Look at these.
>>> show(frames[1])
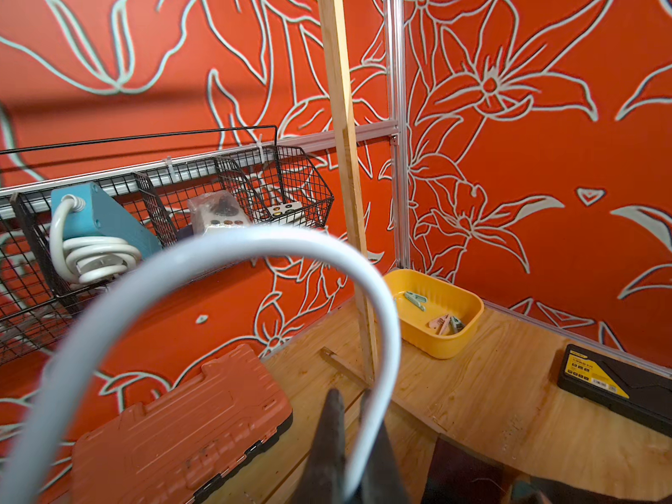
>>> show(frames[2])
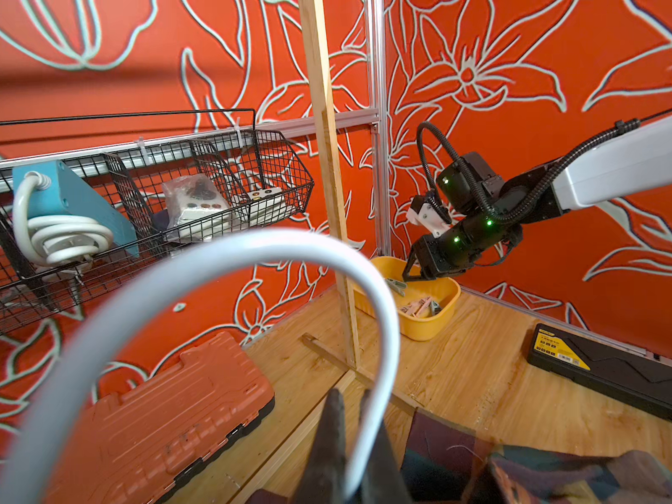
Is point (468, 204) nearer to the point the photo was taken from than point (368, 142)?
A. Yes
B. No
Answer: A. Yes
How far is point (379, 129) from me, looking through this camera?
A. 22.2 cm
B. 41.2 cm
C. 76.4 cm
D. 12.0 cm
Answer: C. 76.4 cm
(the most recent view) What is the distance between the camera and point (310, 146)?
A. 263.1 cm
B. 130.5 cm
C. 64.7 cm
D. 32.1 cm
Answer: C. 64.7 cm
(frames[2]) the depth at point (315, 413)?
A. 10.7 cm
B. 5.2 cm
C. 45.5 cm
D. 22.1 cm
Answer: C. 45.5 cm
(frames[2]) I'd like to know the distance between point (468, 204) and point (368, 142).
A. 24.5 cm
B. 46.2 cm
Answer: B. 46.2 cm
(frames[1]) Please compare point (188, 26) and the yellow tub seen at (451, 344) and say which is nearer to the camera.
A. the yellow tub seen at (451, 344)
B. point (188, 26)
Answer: B. point (188, 26)
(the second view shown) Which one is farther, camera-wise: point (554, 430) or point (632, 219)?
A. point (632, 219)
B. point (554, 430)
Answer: A. point (632, 219)
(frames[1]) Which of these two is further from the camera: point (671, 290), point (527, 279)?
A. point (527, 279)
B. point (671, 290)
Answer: A. point (527, 279)
